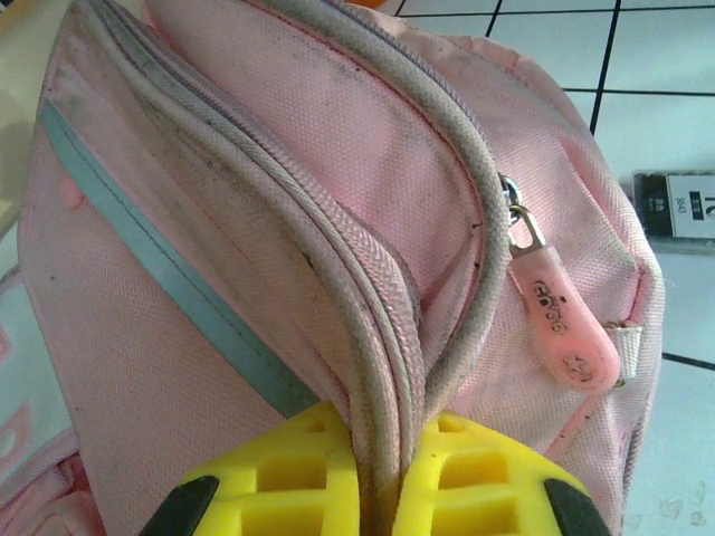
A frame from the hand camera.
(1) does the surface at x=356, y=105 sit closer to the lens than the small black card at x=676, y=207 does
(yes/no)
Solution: Yes.
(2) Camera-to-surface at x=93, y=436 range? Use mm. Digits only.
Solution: 161
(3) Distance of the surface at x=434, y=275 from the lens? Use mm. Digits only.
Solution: 85
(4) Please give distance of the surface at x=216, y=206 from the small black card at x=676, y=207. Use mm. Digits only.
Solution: 276
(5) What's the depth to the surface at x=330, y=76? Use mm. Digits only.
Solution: 87
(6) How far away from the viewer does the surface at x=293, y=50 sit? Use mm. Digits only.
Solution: 89
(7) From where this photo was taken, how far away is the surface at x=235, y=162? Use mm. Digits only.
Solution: 80
